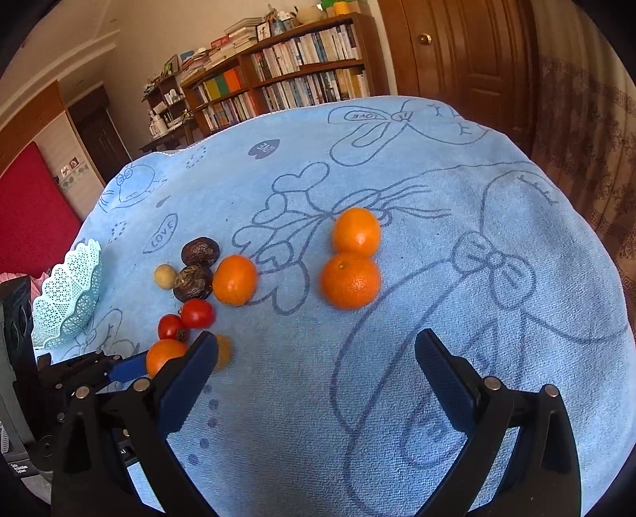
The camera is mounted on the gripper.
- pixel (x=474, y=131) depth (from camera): 26.5 cm
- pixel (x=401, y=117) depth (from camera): 35.7 cm
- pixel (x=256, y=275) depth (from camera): 19.0 cm
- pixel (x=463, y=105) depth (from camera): 91.2 cm
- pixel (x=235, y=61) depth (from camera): 117.1 cm
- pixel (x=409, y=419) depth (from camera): 10.6 cm
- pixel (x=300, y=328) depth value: 16.4 cm
